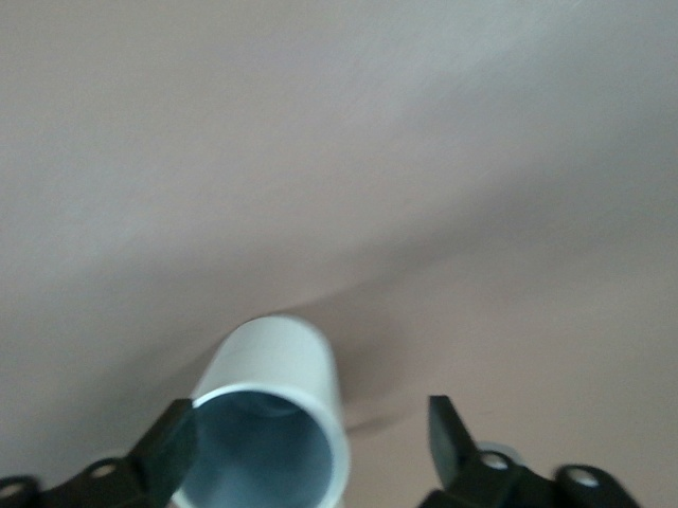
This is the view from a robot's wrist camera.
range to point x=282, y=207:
25.8 cm
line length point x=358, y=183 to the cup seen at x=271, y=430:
16.2 cm
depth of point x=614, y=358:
29.8 cm
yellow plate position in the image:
not in frame
